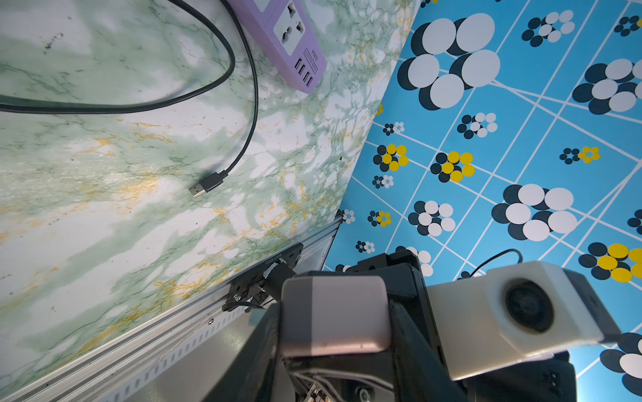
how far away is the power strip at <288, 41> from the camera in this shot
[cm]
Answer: 22.7 cm
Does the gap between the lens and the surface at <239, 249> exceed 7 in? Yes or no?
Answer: yes
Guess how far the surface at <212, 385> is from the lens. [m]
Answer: 0.479 m
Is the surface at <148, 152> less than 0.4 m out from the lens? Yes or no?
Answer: yes
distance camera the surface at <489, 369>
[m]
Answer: 0.112 m
